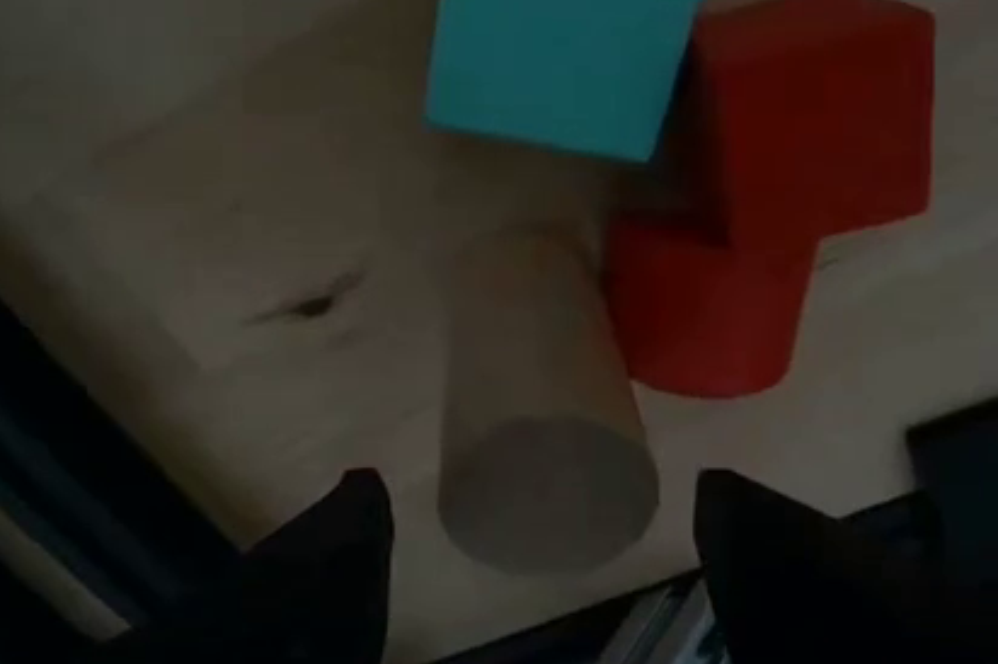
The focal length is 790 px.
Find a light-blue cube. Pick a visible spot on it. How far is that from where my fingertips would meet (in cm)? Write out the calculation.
Where the fingertips would meet: pixel (553, 502), depth ≈ 11.0 cm
Light-blue cube: pixel (563, 39), depth ≈ 10.9 cm
Forward = object depth - fingertip depth = 10.9 - 11.0 = -0.1 cm
Right of the fingertips ≈ 0.1 cm
Down from the fingertips ≈ -6.4 cm
Total distance = √(forward² + right² + down²) = √((-0.1)² + 0.1² + (-6.4)²) = 6.4 cm
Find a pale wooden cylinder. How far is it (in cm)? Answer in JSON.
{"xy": [543, 444], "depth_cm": 9.8}
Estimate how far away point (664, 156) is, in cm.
13.6
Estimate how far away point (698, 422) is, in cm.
17.1
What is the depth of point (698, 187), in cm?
12.7
